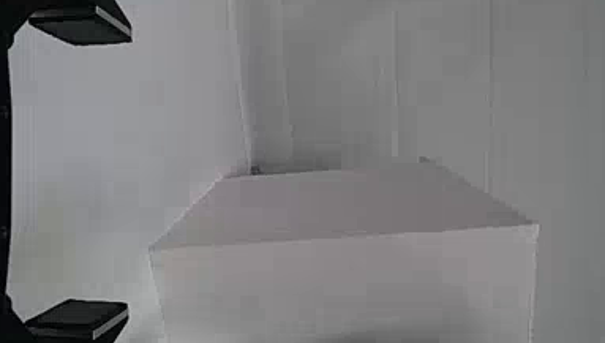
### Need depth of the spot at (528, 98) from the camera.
34.2 inches

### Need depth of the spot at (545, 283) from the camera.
38.4 inches

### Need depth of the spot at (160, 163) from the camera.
16.4 inches

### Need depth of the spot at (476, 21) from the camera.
32.8 inches

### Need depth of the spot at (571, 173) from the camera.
35.7 inches

